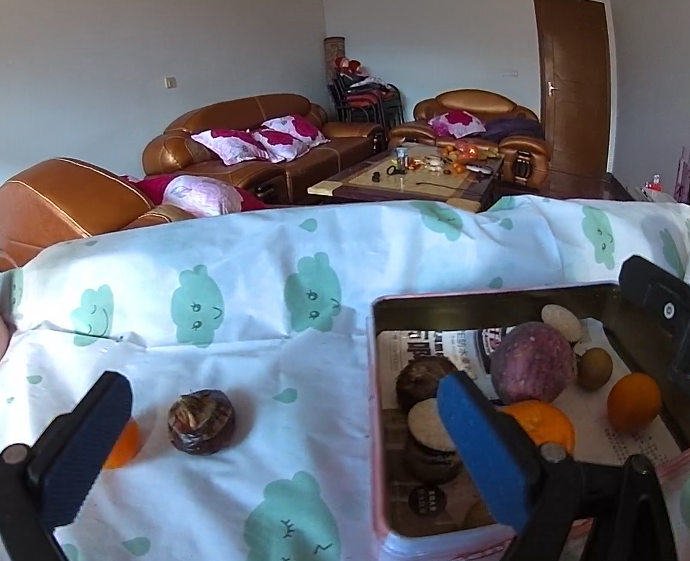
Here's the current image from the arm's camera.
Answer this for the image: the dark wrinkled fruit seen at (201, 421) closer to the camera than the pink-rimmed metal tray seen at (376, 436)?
no
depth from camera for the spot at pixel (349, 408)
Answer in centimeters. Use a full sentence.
The spot at pixel (349, 408) sits 20.6 cm from the camera.
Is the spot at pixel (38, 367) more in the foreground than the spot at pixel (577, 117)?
yes
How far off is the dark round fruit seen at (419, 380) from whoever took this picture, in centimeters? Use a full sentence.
The dark round fruit seen at (419, 380) lies at roughly 19.2 cm from the camera.
